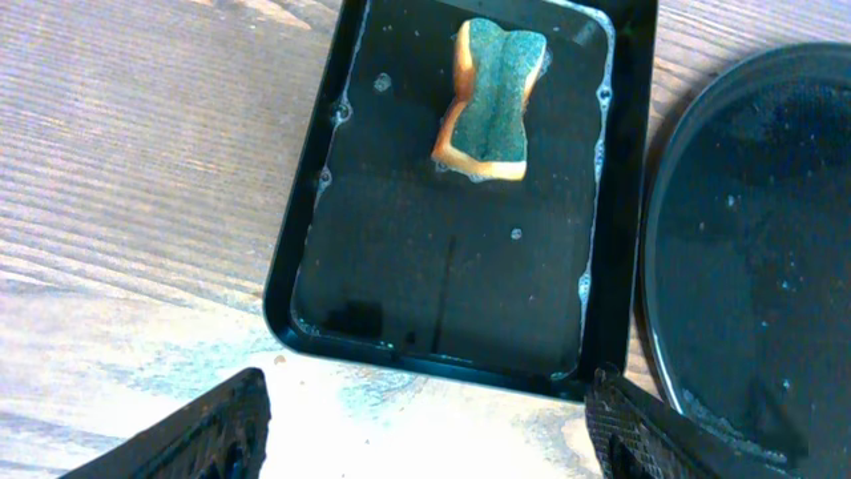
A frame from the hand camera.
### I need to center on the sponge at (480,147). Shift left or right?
right

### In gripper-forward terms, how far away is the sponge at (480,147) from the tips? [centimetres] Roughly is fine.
17

